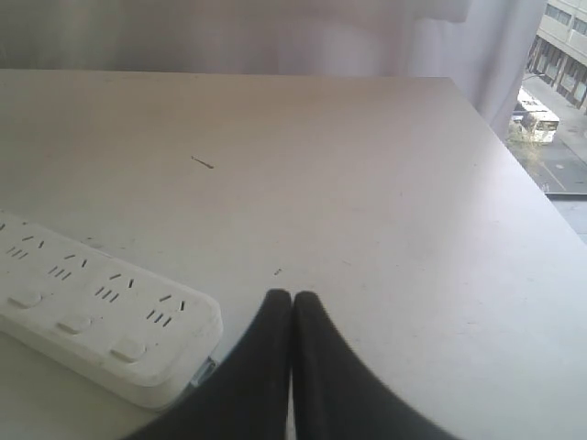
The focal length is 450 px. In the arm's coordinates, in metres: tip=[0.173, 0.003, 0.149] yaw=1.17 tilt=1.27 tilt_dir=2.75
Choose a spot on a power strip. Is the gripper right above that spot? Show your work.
Power strip: pixel (101, 315)
Spot straight below the gripper: below the picture
Error right in the picture: about -0.100 m
Error up in the picture: about 0.076 m
Picture right, in the arm's axes = (cos(yaw), sin(yaw)) = (cos(1.17), sin(1.17)) = (0.390, 0.921)
Picture up, in the arm's axes = (-sin(yaw), cos(yaw)) = (-0.921, 0.390)
Move = error right * picture right + error up * picture up = -0.100 * (0.390, 0.921) + 0.076 * (-0.921, 0.390) = (-0.109, -0.062) m
New position = tip + move = (0.173, 0.003) + (-0.109, -0.062) = (0.064, -0.059) m
Distance to move = sqrt((-0.109)^2 + (-0.062)^2) = 0.125 m
Lined up (within 0.02 m)? 0.125 >= 0.02, so no
